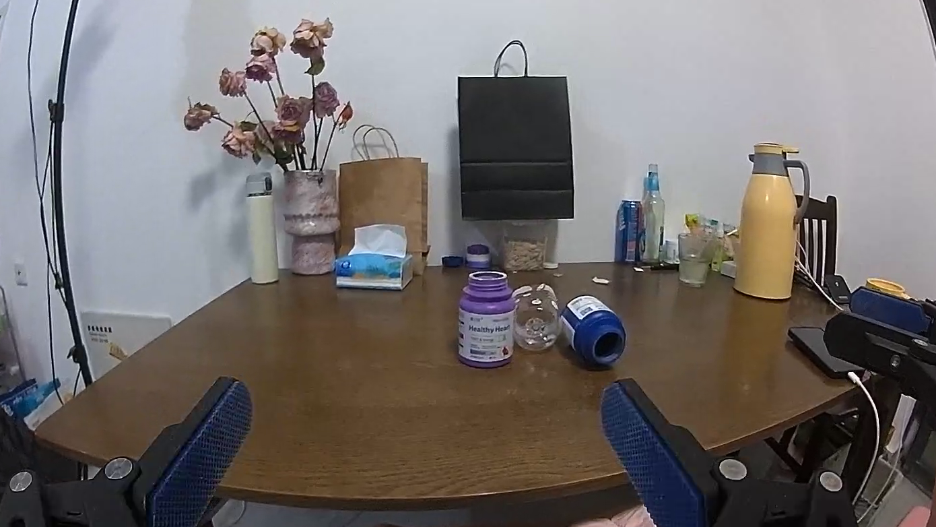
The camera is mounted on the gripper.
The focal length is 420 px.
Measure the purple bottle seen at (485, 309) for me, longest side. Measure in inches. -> Probably 4 in.
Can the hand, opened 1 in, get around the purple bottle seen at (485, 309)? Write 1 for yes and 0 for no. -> 0
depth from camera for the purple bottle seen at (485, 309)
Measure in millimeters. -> Roughly 438 mm.
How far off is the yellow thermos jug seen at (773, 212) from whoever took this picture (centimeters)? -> That's 59 cm.
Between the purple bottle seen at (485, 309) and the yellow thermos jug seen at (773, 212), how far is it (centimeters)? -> 65 cm
